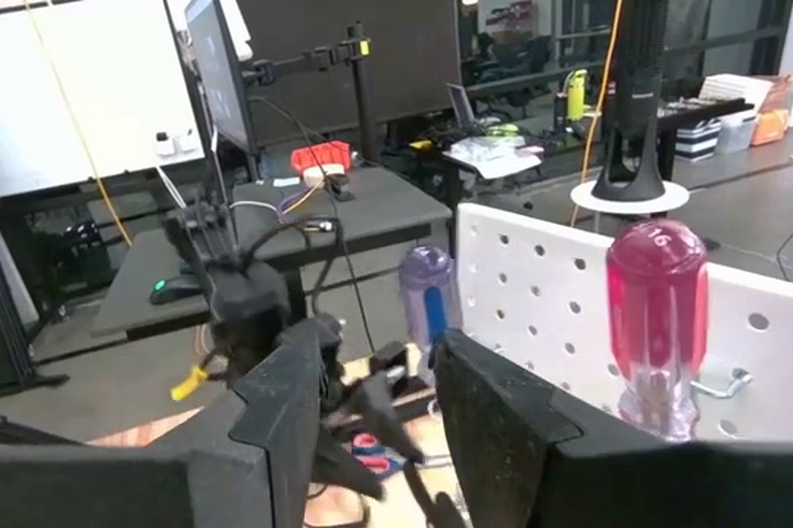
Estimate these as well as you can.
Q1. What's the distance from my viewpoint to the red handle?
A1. 0.129 m

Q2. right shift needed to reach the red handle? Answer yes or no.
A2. yes

